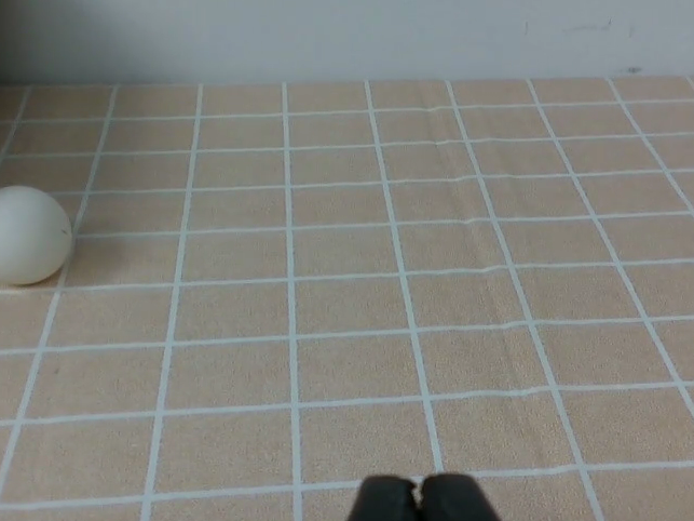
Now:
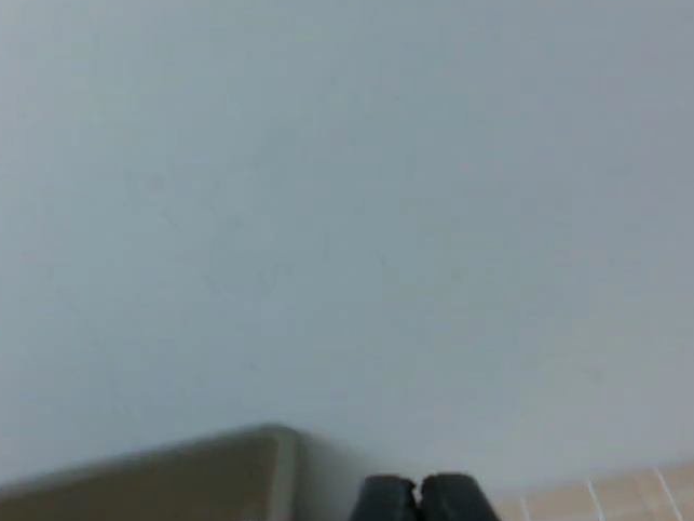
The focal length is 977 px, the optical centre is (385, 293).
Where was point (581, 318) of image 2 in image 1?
out of view
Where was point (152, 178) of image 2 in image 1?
out of view
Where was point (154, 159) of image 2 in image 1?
out of view
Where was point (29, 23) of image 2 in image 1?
out of view
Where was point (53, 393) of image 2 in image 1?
out of view
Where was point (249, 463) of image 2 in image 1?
out of view
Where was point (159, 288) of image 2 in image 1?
out of view
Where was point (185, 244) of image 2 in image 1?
out of view
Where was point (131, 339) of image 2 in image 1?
out of view
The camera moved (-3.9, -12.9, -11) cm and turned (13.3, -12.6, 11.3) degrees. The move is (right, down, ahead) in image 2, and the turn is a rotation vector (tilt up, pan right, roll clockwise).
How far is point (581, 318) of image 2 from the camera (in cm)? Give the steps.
In image 1: out of view, so can't triangulate
Depth by eye ~ 63.8 cm
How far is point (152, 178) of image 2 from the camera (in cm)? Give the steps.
In image 1: out of view, so can't triangulate
Depth by eye ~ 61.7 cm
